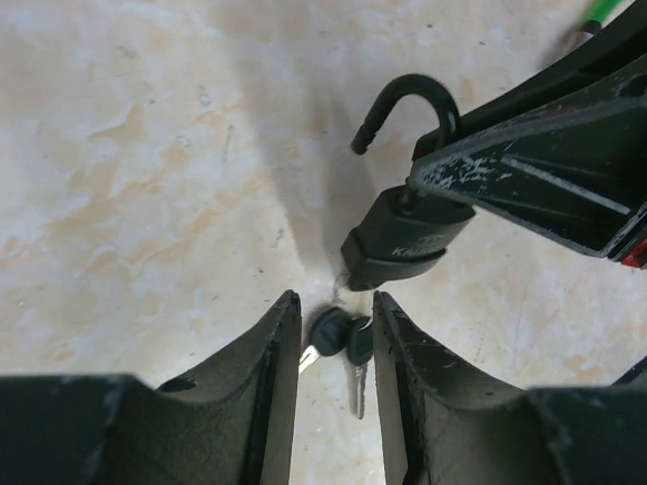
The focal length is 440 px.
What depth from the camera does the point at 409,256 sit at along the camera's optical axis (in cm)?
21.5

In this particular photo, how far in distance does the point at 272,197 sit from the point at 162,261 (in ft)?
0.216

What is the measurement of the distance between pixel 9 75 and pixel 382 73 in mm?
189

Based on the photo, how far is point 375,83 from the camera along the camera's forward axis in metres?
0.263

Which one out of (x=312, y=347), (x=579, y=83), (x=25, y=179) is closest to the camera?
(x=579, y=83)

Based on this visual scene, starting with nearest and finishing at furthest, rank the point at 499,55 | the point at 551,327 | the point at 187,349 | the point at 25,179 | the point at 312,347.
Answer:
the point at 25,179
the point at 187,349
the point at 312,347
the point at 499,55
the point at 551,327

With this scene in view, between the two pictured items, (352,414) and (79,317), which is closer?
(79,317)

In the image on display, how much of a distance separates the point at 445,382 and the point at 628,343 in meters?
0.406

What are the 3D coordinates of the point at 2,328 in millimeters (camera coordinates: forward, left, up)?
(189, 138, -37)

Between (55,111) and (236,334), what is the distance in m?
0.135

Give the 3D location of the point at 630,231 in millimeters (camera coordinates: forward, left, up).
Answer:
(149, -108, 4)

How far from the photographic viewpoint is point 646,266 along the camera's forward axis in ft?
0.494

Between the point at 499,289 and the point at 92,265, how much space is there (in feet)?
0.854

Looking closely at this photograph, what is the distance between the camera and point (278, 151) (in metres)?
0.239

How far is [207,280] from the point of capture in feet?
0.739

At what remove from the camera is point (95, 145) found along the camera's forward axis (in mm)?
202

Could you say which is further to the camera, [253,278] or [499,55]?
[499,55]

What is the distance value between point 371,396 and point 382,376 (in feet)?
0.573

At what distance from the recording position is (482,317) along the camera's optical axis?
307 mm

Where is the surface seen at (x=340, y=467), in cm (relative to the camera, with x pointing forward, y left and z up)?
(26.2, -1.0, -13.7)

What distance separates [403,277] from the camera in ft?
0.750

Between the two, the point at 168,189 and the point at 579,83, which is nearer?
the point at 579,83

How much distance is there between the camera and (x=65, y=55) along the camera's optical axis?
0.195 meters
